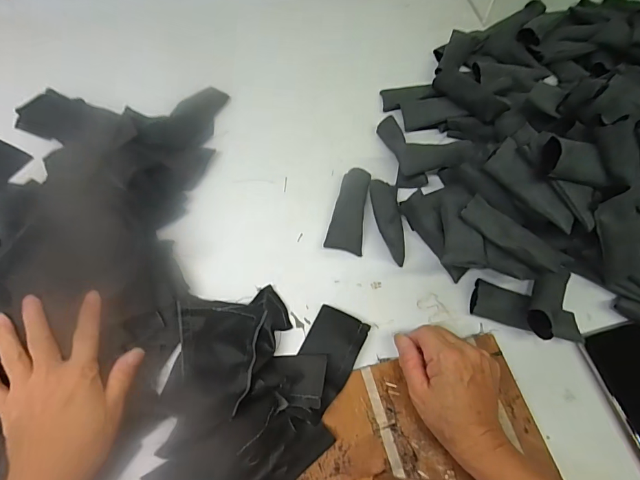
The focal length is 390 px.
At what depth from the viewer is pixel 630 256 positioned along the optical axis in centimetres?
39.4

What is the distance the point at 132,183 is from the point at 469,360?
1.307 ft

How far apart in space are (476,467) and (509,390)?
0.093 meters

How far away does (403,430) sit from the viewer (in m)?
0.348

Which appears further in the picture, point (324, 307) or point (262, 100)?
point (262, 100)

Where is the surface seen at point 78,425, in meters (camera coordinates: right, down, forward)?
(-0.185, 0.142, 0.306)

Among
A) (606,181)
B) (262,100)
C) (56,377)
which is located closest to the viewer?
(56,377)

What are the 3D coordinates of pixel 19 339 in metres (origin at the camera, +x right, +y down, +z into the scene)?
(-0.254, 0.084, 0.338)

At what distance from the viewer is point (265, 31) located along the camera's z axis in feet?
2.073

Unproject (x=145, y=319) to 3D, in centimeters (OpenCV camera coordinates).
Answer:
(-16.6, 7.6, 37.9)

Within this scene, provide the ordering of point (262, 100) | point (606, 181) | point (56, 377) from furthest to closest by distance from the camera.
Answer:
point (262, 100) > point (606, 181) > point (56, 377)

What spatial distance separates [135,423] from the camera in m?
0.349

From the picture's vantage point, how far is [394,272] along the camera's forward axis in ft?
1.417

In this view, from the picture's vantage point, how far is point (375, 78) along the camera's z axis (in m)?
0.587

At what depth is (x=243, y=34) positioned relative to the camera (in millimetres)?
629

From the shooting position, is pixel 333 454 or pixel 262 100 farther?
pixel 262 100

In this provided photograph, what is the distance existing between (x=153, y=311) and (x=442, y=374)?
0.891 feet

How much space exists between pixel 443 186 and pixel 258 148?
0.239 m

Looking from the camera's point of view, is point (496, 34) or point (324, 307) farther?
point (496, 34)

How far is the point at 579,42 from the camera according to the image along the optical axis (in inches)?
23.24

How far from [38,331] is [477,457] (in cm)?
37.8

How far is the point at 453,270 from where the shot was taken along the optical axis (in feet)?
1.401

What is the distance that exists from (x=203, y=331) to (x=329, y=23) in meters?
0.531
